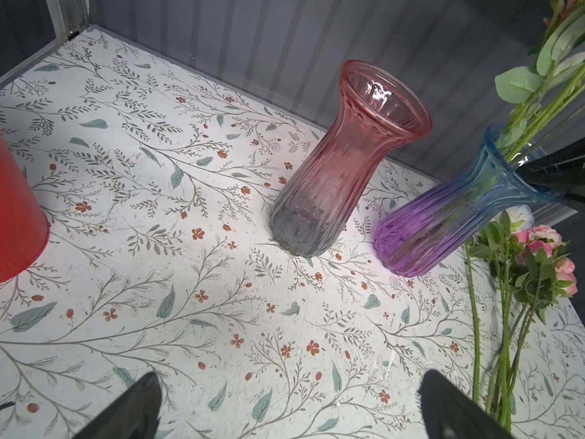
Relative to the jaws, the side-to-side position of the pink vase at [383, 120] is 78 mm to the right.
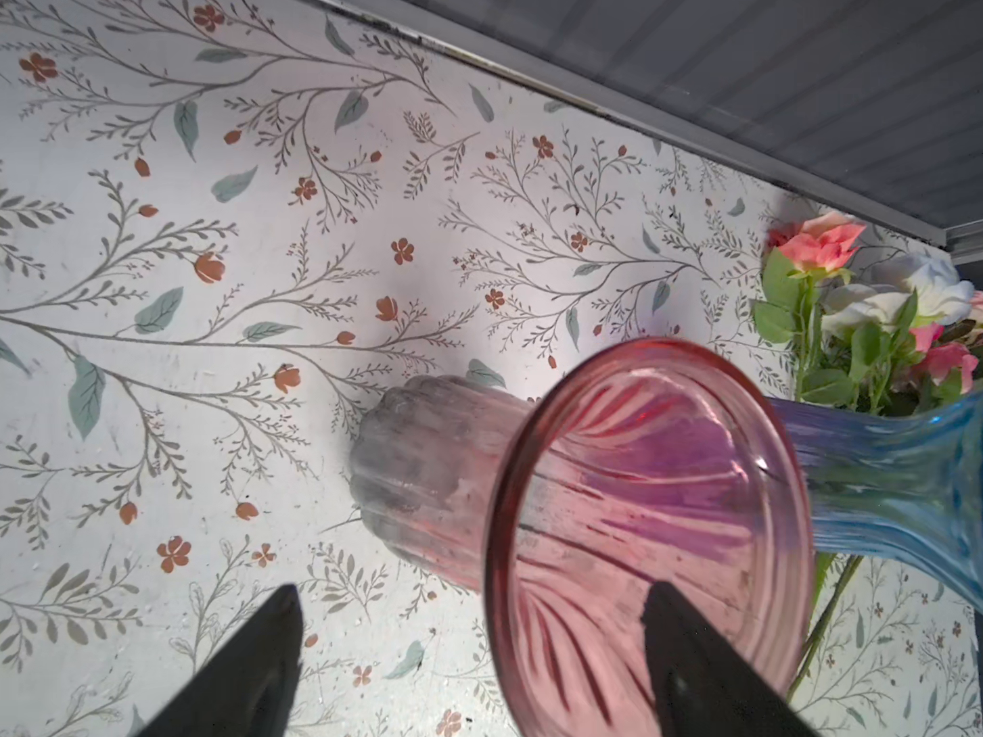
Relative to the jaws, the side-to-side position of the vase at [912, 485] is 180 mm to the right.
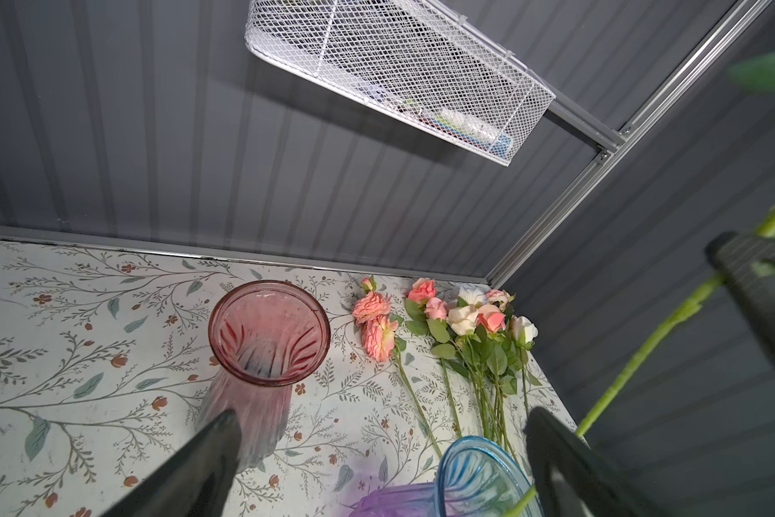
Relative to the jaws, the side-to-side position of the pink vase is 108 mm to the left.
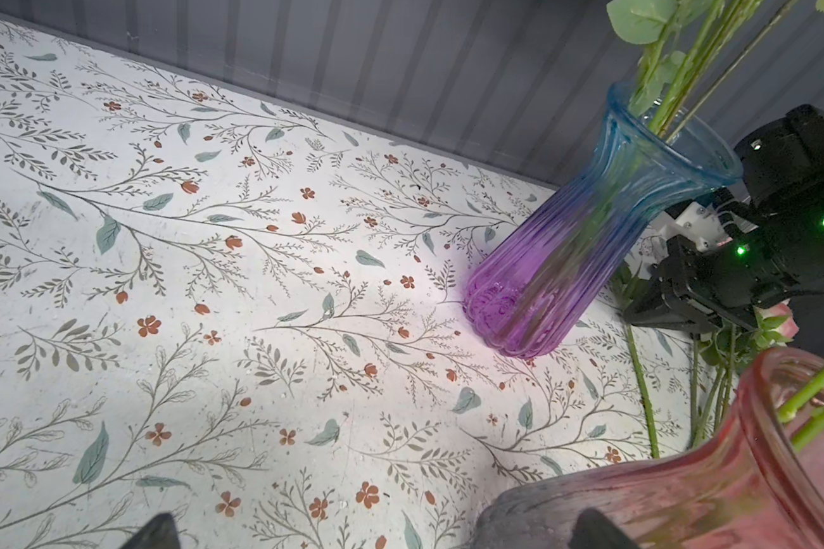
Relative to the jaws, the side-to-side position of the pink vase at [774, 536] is 135 mm to the right.
